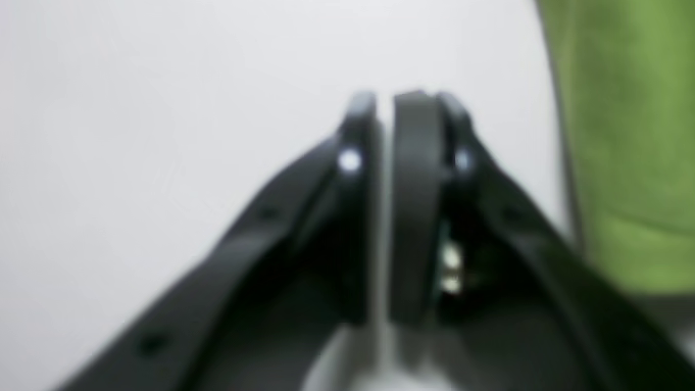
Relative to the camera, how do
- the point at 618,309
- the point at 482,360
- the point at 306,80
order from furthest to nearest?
the point at 306,80
the point at 482,360
the point at 618,309

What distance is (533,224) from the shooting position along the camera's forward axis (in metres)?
0.09

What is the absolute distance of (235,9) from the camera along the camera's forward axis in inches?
5.14

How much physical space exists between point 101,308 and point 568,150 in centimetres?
12.2

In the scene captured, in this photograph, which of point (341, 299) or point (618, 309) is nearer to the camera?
point (618, 309)

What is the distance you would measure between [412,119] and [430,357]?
6.5 centimetres

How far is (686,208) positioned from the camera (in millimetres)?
109

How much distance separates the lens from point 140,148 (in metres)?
0.14

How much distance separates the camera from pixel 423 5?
0.410ft

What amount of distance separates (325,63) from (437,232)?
0.05m

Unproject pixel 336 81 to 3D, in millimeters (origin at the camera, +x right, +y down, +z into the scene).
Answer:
(-2, -27, 130)

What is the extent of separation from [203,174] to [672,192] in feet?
0.35

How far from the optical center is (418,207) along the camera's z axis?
9.6cm

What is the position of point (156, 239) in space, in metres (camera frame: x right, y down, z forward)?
(-0.047, 0.011, 0.142)

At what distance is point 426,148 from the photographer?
0.317ft

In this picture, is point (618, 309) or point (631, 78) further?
point (631, 78)

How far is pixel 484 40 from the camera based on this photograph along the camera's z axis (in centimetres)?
12.4

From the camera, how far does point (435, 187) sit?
9.5 cm

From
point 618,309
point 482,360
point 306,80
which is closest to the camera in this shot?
point 618,309

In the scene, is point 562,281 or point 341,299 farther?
point 341,299

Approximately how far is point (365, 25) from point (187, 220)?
6.4 cm

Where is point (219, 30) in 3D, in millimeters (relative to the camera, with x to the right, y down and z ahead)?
(-30, -39, 132)

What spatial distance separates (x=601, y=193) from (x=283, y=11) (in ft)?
0.27
